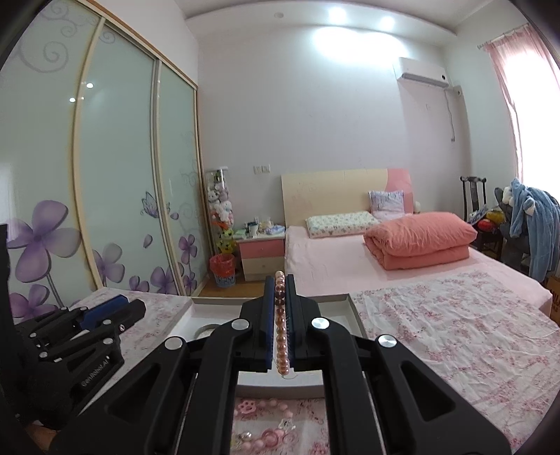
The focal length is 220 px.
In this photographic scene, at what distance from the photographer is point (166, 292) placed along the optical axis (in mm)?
1449

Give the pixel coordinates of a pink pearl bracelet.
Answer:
(280, 336)

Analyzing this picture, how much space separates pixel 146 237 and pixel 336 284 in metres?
1.260

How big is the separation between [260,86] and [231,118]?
1.616 feet

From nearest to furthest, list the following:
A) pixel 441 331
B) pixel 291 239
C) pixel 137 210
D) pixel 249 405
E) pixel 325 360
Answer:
pixel 325 360 → pixel 249 405 → pixel 441 331 → pixel 137 210 → pixel 291 239

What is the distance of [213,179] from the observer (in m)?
2.137

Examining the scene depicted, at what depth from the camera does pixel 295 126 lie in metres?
2.132

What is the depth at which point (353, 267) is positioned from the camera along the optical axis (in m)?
1.228

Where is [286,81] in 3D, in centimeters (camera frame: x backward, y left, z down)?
(-201.4, -7.9, -163.4)

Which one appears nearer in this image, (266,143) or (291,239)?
(291,239)

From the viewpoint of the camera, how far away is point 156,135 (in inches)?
53.64

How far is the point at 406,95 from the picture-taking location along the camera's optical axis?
194.5 centimetres

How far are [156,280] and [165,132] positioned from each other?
120.2 cm

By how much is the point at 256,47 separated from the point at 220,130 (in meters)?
1.167

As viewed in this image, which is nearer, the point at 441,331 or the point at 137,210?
the point at 441,331

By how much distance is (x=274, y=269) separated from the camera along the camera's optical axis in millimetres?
2086

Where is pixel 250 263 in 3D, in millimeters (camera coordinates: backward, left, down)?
(-2093, 291, 352)

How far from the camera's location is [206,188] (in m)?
2.220
